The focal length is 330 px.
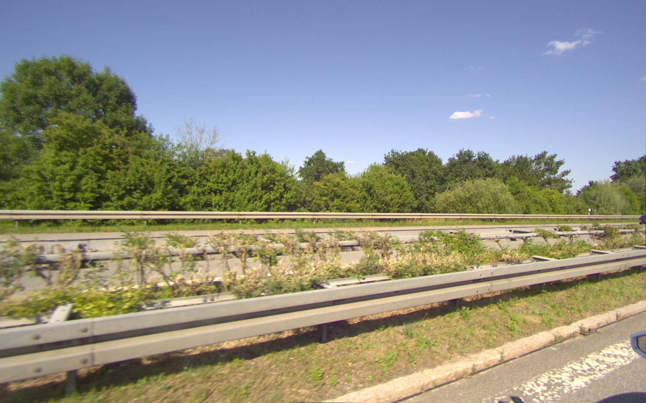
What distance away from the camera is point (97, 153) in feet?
50.0

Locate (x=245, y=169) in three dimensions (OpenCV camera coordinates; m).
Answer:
(-4.55, -1.90, 18.72)

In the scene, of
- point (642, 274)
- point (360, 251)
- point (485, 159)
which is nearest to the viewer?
point (360, 251)

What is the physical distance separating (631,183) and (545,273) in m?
70.4

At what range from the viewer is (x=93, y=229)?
12292 mm

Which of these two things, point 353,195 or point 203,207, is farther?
point 353,195

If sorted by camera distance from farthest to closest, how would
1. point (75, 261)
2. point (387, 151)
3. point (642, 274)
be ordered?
point (387, 151)
point (642, 274)
point (75, 261)

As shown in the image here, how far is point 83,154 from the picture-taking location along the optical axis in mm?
14811

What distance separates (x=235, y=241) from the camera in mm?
4082

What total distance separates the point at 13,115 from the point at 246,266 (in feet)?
88.9

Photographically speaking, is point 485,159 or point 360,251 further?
point 485,159

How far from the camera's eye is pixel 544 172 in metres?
64.8

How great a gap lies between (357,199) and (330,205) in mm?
2990

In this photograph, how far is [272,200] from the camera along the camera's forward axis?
1975cm

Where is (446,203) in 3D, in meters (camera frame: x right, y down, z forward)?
(11.41, -0.02, 31.20)

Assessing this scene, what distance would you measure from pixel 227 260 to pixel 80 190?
47.1 feet

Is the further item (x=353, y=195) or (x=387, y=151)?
(x=387, y=151)

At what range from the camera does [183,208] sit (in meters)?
17.0

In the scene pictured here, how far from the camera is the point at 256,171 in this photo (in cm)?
1898

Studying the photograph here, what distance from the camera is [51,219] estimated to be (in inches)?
562

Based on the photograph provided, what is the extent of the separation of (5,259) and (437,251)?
4704 millimetres

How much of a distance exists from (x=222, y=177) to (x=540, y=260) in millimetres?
16051

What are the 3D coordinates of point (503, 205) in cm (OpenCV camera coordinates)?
(1620, 15, 3007)
